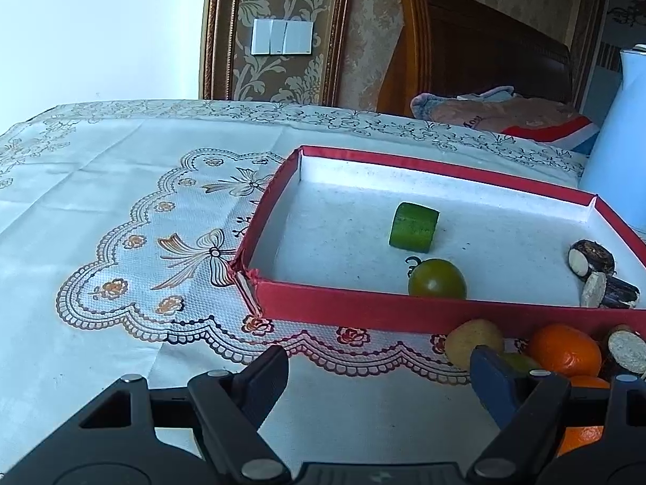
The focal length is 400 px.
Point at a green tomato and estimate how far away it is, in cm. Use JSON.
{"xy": [435, 276], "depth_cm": 21.9}
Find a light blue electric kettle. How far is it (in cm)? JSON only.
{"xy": [642, 166], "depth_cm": 40.8}
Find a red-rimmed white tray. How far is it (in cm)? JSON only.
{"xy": [314, 257], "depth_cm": 26.8}
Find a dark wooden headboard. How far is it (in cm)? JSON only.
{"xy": [456, 46], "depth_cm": 127.6}
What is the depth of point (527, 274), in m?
0.29
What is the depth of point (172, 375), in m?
0.17
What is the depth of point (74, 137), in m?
0.40
